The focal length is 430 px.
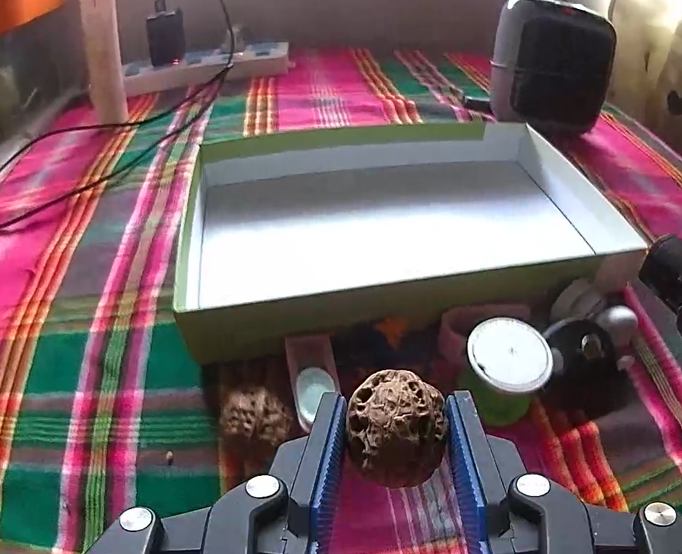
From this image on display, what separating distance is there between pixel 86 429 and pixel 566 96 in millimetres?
435

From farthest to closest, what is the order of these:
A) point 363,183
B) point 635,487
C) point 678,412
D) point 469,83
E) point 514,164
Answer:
point 469,83
point 514,164
point 363,183
point 678,412
point 635,487

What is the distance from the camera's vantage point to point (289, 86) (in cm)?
43.1

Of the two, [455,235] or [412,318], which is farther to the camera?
[455,235]

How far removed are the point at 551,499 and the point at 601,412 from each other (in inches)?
4.82

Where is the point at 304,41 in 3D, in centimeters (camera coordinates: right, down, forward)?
(-6.5, -35.9, 57.9)

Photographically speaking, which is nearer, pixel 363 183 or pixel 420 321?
pixel 420 321

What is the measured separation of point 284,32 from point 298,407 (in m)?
0.595

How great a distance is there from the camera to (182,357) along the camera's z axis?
186 mm

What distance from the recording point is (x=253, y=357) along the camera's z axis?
18.6cm

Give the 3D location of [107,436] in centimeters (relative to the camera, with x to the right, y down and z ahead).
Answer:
(-10.3, 6.7, 15.6)

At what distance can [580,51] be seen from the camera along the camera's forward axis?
300mm

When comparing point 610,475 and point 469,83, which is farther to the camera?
point 469,83

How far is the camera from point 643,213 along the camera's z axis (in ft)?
0.905

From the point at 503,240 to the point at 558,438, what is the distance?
0.127 meters

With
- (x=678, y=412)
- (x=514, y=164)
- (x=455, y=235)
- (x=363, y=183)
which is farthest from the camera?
(x=514, y=164)

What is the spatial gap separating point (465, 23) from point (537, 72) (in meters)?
0.352

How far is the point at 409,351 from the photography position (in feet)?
0.608

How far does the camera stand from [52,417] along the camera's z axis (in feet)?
0.526

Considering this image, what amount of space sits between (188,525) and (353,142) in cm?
25.6

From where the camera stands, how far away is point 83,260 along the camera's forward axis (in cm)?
23.5

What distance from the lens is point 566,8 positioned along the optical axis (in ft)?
0.935

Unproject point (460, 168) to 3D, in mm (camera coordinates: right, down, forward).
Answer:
(86, -80, 298)
